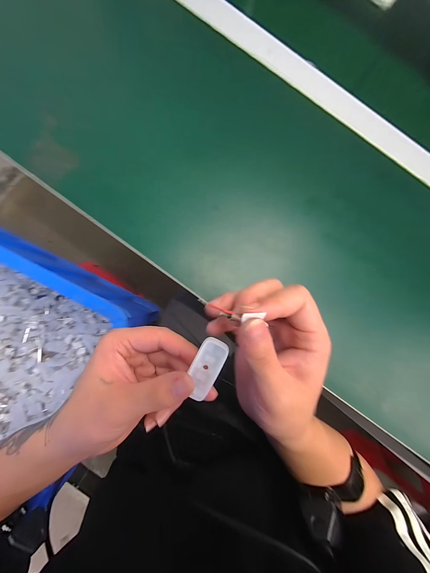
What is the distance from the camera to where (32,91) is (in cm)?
36.8

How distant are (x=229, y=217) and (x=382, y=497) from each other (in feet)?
1.87

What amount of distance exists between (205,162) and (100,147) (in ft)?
0.73

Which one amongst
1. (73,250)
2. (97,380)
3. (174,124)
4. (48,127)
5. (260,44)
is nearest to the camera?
(97,380)

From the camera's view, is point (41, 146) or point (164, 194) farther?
point (164, 194)

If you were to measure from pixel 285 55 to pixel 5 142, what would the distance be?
45.2 cm

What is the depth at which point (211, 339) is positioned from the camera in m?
0.16

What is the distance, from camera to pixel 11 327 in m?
0.51

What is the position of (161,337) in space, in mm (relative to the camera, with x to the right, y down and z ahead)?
(-40, 39, 175)

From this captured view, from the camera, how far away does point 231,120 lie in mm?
470

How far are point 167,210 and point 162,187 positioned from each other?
57 mm

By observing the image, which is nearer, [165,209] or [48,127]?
[48,127]

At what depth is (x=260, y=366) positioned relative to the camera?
14.6 cm

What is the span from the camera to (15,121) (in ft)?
1.22

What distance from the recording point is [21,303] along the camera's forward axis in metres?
0.51

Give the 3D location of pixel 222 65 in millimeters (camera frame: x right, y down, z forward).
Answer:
(13, -391, 407)

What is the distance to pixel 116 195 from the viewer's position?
0.54m

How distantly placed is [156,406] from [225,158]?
0.54 m

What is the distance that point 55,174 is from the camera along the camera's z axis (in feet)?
1.48

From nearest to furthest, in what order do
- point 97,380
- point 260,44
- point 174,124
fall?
point 97,380, point 260,44, point 174,124

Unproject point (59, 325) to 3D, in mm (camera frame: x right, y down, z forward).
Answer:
(-337, 84, 500)

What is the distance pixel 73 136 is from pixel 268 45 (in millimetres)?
366

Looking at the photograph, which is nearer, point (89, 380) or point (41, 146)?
point (89, 380)
